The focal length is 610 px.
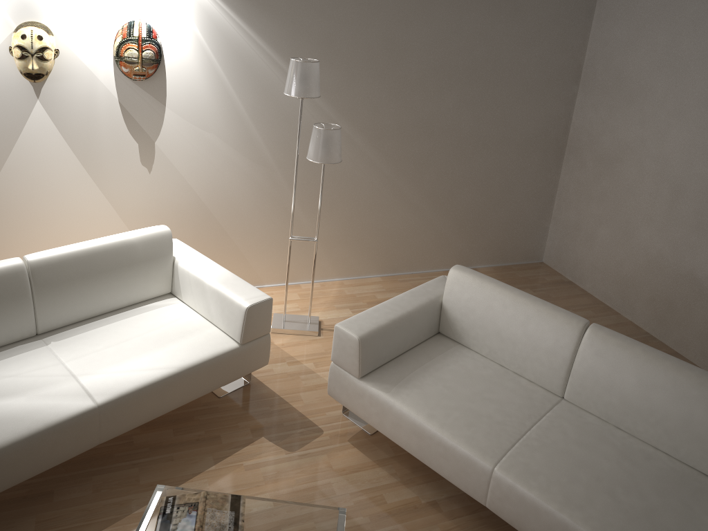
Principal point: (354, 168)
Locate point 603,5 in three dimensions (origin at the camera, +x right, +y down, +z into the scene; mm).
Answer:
(1869, -1225, 4539)

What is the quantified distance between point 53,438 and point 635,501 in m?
2.15

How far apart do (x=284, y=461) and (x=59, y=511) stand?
91 centimetres

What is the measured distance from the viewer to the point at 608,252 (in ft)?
14.8

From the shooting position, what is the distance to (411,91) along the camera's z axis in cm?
423

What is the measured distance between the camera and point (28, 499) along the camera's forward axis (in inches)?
94.2

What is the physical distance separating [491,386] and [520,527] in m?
0.61

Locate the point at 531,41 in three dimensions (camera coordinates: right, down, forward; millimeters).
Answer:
(1312, -943, 4479)

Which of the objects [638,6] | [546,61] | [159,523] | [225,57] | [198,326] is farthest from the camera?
[546,61]

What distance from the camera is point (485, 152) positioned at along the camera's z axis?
4.63 metres

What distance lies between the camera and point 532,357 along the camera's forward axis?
2.81 metres

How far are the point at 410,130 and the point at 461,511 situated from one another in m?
2.47

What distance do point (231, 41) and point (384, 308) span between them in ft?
6.04

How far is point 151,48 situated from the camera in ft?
11.3

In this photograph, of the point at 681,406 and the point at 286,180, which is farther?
the point at 286,180

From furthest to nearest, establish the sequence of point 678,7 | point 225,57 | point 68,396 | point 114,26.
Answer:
point 678,7 → point 225,57 → point 114,26 → point 68,396

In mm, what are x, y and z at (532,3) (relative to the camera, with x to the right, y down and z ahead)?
(1295, -1199, 4385)

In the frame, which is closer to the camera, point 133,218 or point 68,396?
point 68,396

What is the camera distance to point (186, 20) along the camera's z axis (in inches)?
139

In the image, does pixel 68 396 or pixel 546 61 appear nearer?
pixel 68 396

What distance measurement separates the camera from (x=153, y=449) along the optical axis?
8.90 feet

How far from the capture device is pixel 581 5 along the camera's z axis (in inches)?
179

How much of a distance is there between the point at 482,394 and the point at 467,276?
0.61 m
